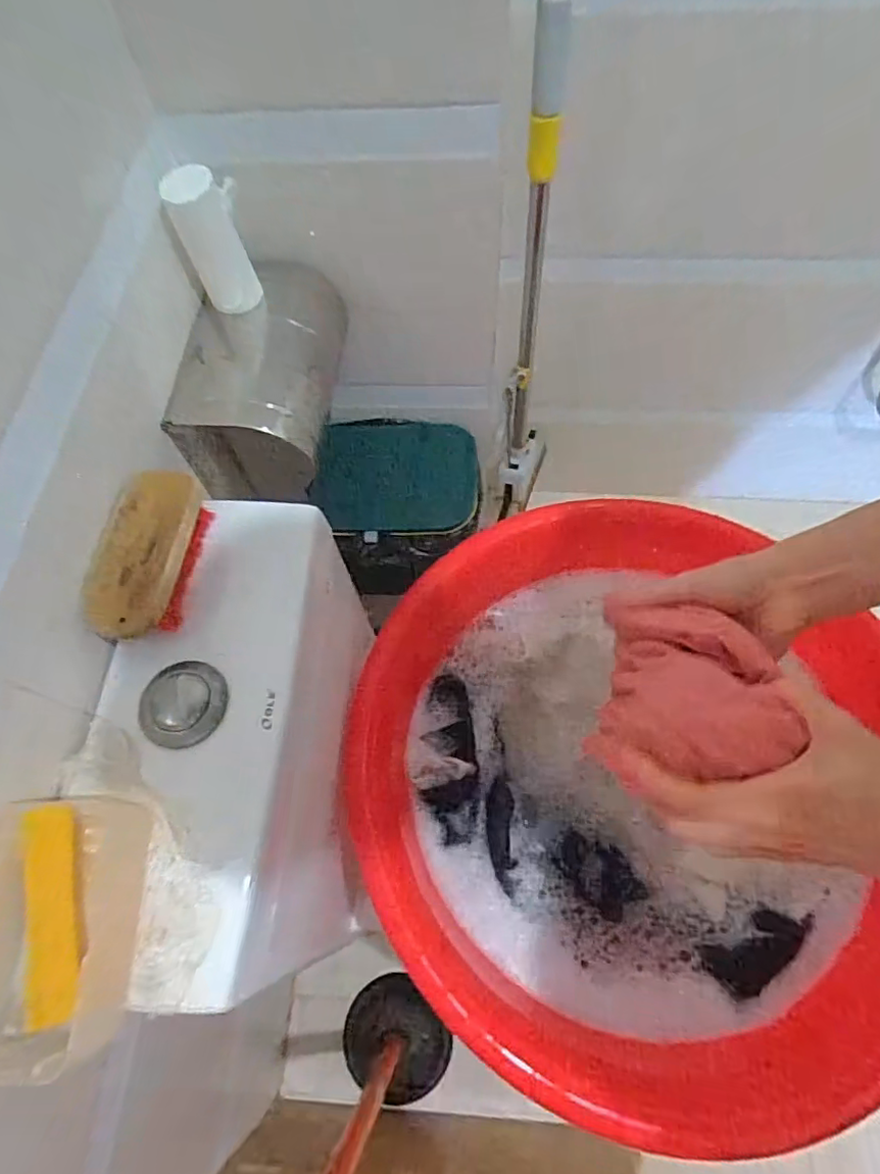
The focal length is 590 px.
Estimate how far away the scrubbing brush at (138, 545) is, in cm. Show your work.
Opposite edges: (169, 470), (118, 641)
Real size parallel to the image plane ≈ 12.9 cm
Size in pixels = sqrt((169 - 118)^2 + (641 - 470)^2) = 178 px
Depth = focal length * real size / size in pixels = 590 * 12.9 / 178 = 42.8 cm
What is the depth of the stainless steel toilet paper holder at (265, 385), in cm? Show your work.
Opposite edges: (282, 262), (226, 499)
Real size parallel to the image plane ≈ 23.5 cm
Size in pixels = sqrt((282 - 226)^2 + (499 - 262)^2) = 244 px
Depth = focal length * real size / size in pixels = 590 * 23.5 / 244 = 56.8 cm
